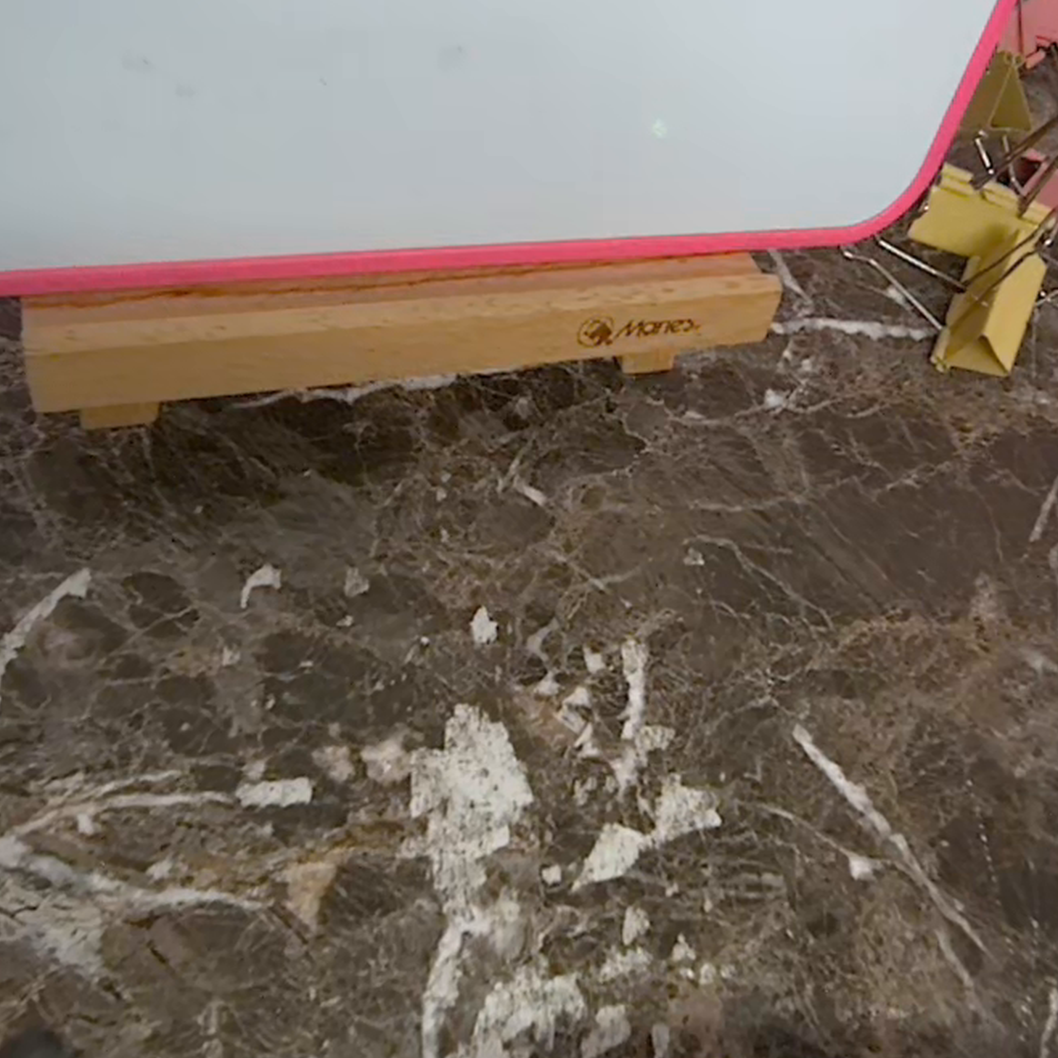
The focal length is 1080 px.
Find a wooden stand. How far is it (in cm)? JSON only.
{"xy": [121, 352], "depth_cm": 23.4}
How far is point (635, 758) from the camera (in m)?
0.308
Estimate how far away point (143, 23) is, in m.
0.209
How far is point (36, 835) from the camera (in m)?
0.252
